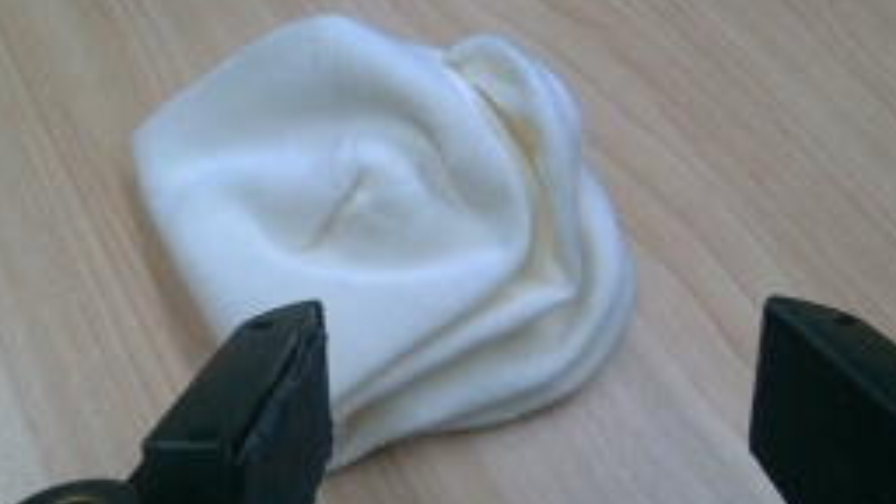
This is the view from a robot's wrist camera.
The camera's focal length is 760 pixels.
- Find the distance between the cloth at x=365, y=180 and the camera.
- I'd estimate 0.156 m.
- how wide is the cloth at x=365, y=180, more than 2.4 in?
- yep
